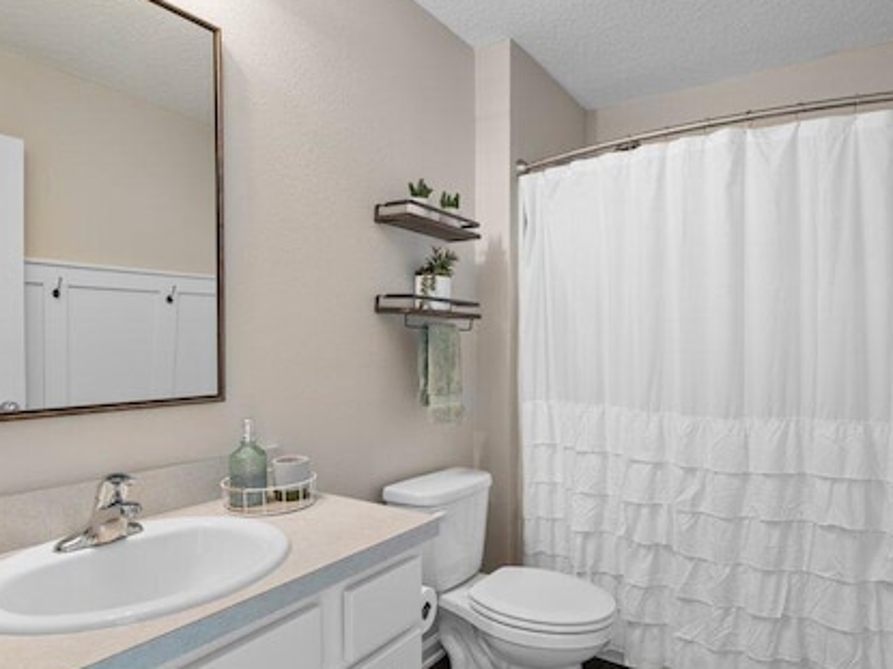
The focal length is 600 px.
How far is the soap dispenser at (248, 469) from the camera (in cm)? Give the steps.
Edge pixels: (249, 419), (245, 509)
Physical size ≈ 21.6 cm
Size in pixels = sqrt((249 - 245)^2 + (509 - 419)^2) = 90 px
Distance = focal length * physical size / size in pixels = 600 * 21.6 / 90 = 144.0 cm
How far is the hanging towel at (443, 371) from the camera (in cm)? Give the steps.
Edge pixels: (439, 323), (441, 421)
Physical size ≈ 35.0 cm
Size in pixels = sqrt((441 - 439)^2 + (421 - 323)^2) = 98 px
Distance = focal length * physical size / size in pixels = 600 * 35.0 / 98 = 214.3 cm
